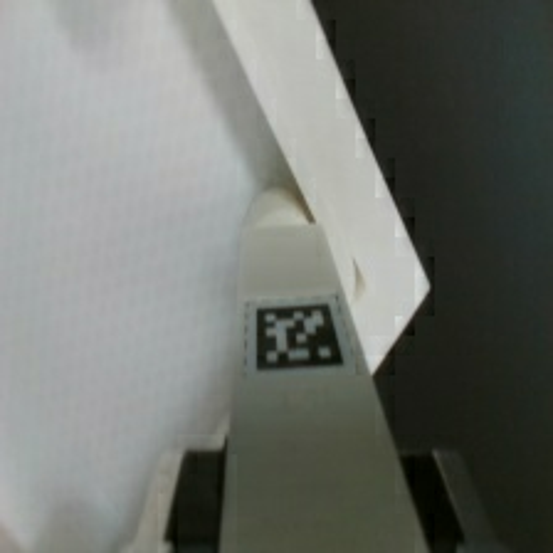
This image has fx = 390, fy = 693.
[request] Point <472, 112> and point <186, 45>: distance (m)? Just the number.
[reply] 0.13
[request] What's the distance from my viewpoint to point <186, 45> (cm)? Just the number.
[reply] 16
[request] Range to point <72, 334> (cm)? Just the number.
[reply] 18
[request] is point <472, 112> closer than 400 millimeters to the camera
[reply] Yes.
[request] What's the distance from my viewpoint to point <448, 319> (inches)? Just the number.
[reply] 8
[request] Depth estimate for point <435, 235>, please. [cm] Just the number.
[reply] 19
